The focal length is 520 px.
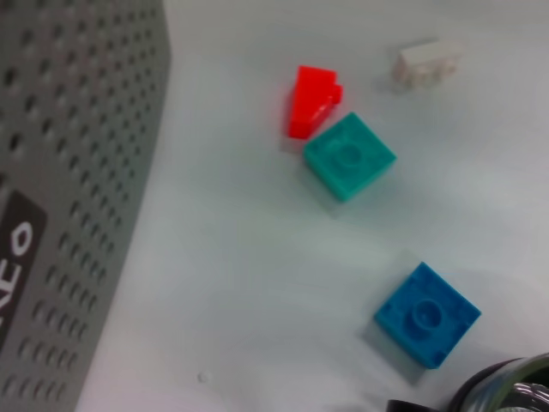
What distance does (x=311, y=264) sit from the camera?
238mm

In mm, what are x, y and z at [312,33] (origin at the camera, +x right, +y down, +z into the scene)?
(24, -96, 285)

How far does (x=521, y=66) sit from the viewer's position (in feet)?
0.931

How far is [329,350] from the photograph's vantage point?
0.737 feet

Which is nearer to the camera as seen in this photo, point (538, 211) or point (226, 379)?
point (226, 379)

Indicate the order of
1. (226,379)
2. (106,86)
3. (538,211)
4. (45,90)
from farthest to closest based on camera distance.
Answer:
1. (538,211)
2. (226,379)
3. (106,86)
4. (45,90)

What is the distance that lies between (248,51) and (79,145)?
149mm

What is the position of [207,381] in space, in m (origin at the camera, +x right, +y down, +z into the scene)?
(-0.026, 0.072, 0.218)

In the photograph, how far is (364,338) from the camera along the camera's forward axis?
227 mm

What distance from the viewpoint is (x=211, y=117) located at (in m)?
0.263

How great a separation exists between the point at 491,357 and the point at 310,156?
4.65 inches

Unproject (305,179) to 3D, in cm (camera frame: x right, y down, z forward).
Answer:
(1.8, -1.4, 25.3)

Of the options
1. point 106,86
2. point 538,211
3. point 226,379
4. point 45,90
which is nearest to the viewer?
point 45,90

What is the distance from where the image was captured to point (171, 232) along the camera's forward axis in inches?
9.48

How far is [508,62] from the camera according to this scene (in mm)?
284

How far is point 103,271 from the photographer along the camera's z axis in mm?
194

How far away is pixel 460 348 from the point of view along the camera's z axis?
0.746 ft

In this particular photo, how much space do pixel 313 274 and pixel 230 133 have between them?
3.22 inches

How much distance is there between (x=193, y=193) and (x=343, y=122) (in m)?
0.080

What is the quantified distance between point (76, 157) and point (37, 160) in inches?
0.93

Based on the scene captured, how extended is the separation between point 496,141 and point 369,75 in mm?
72

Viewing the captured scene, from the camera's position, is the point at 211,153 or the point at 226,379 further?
the point at 211,153

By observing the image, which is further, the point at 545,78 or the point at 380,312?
the point at 545,78
